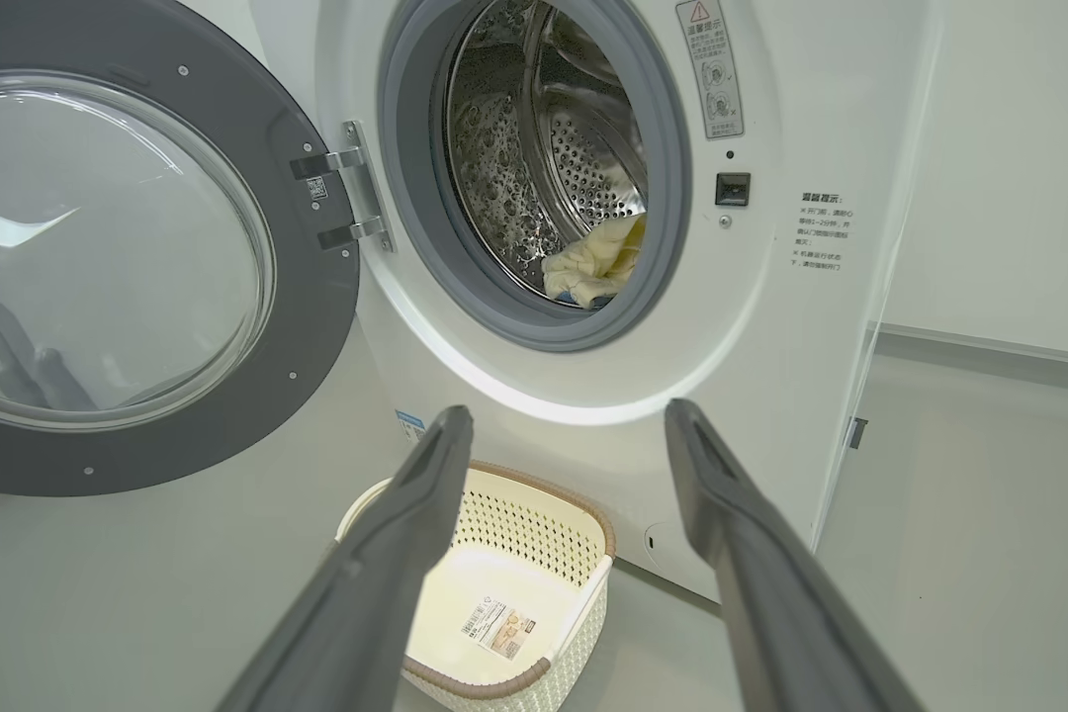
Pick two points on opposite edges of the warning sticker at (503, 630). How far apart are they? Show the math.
Real size: about 7.2 cm
Edge pixels: (471, 612), (524, 642)
Size in the image = sqrt((524 - 471)^2 + (642 - 612)^2) = 61 px
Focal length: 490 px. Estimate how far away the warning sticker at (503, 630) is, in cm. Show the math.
Depth = focal length * real size / size in the image = 490 * 7.2 / 61 = 57.8 cm
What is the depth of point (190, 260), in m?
0.42
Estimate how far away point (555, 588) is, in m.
0.59
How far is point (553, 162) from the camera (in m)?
0.73
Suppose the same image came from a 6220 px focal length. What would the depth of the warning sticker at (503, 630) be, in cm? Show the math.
Depth = focal length * real size / size in the image = 6220 * 7.2 / 61 = 734.2 cm
